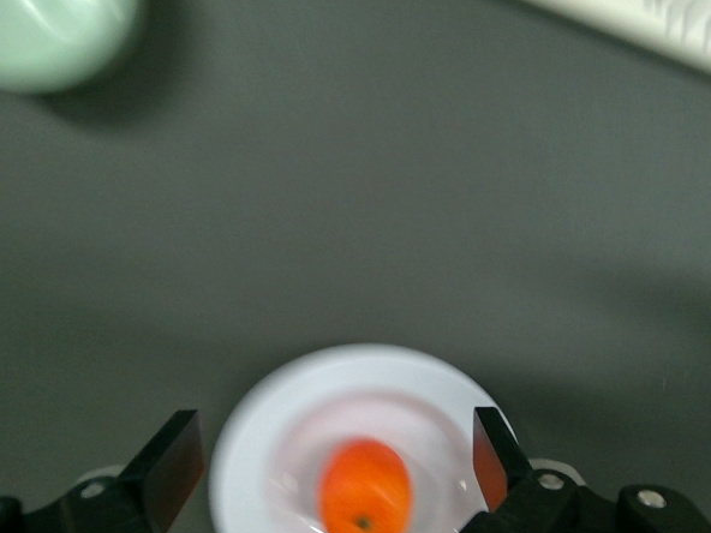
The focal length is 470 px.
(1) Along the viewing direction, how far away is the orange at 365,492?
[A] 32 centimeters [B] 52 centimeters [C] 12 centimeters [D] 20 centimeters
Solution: A
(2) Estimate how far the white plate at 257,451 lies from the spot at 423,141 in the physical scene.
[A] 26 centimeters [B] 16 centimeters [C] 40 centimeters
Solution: A
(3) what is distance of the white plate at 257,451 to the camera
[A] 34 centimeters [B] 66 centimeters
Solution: A
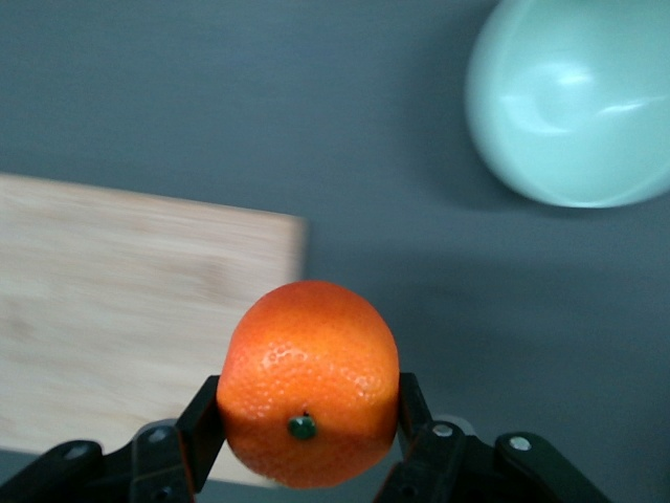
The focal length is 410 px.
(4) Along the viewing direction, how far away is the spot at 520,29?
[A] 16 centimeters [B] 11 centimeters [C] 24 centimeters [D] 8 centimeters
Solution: C
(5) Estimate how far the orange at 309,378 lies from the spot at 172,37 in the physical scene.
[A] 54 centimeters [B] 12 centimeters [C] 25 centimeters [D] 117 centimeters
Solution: C
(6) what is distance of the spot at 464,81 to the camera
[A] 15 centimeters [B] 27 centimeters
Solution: B
